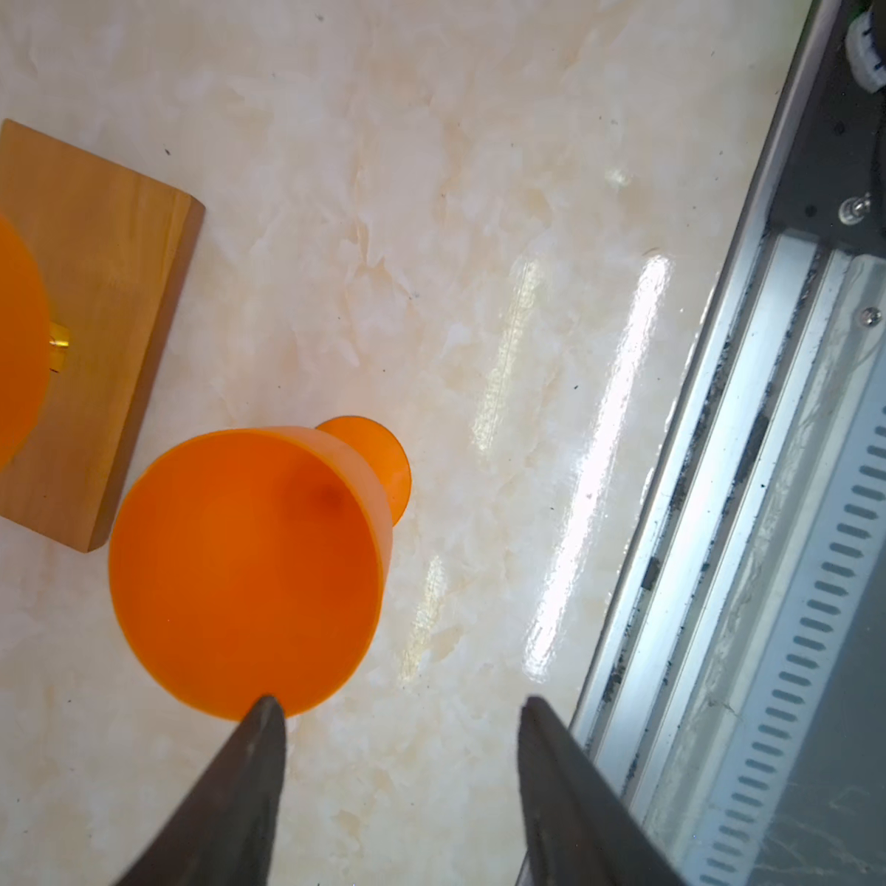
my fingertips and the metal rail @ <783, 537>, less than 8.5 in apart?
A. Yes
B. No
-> B
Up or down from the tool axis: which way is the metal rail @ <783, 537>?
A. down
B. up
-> A
